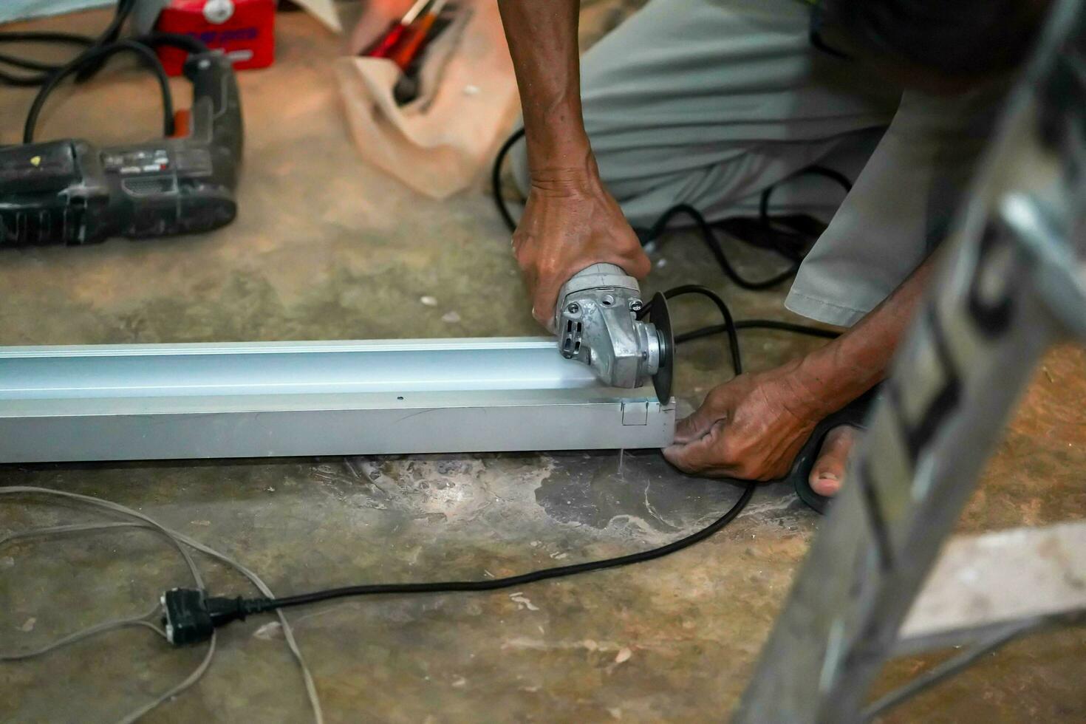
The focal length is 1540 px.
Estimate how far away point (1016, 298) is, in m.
0.855
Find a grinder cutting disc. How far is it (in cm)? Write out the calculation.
Location: (666, 346)
Opposite edges: (660, 292), (666, 404)
Apparent span = √((666 - 660)² + (404 - 292)²) = 112 px
Physical span ≈ 10.3 cm
Distance = focal length · physical span / apparent span = 1540 · 10.3 / 112 = 141.6 cm
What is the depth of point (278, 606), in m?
1.344
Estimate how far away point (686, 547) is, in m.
1.447
